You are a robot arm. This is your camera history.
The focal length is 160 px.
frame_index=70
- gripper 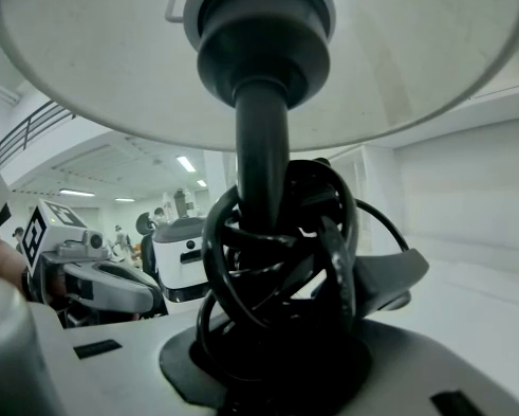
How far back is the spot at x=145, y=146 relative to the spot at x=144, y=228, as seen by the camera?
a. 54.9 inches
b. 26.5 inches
a. 54.9 inches
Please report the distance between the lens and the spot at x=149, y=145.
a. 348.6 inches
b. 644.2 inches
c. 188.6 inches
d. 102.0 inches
d. 102.0 inches
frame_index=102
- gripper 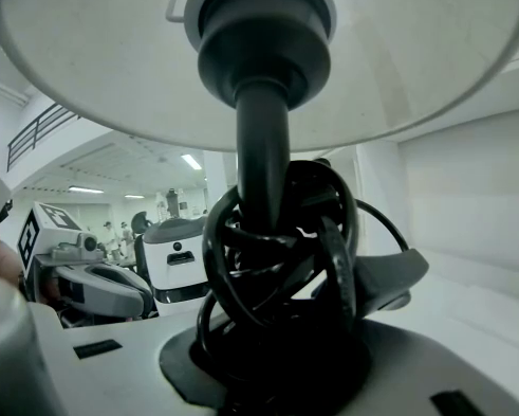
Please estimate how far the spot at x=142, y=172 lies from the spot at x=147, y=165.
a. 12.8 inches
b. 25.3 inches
a. 12.8 inches
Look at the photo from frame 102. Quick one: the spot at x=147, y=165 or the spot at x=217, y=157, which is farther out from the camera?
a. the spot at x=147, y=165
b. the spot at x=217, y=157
a. the spot at x=147, y=165
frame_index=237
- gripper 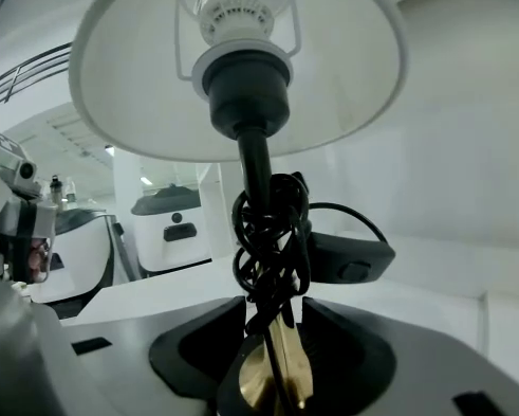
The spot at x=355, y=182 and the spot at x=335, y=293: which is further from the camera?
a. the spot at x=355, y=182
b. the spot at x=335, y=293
a. the spot at x=355, y=182
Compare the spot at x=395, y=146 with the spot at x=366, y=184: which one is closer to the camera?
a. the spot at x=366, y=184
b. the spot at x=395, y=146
b. the spot at x=395, y=146
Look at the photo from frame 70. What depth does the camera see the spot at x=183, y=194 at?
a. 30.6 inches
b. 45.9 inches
b. 45.9 inches
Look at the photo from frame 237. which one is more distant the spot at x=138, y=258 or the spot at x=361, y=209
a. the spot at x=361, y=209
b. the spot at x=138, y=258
b. the spot at x=138, y=258
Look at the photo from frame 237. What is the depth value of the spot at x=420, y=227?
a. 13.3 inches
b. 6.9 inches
b. 6.9 inches
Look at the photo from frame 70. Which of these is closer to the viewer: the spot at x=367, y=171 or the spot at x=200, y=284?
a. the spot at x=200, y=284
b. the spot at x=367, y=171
b. the spot at x=367, y=171
